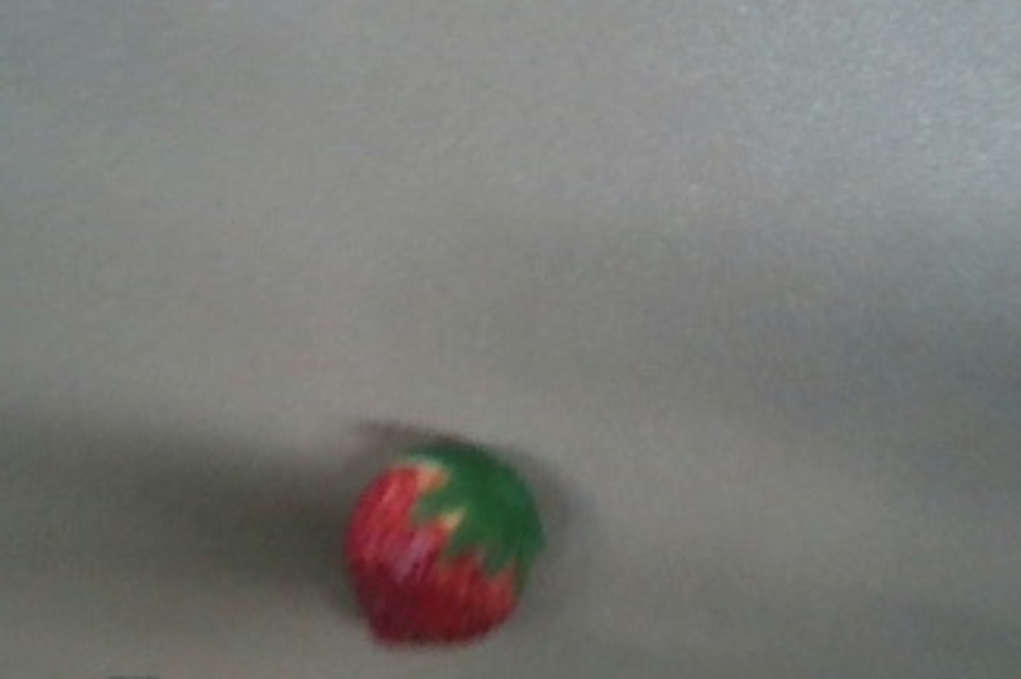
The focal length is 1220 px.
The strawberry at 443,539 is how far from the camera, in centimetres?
Approximately 18.7 centimetres.
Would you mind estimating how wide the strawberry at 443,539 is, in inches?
Close to 1.2 inches.
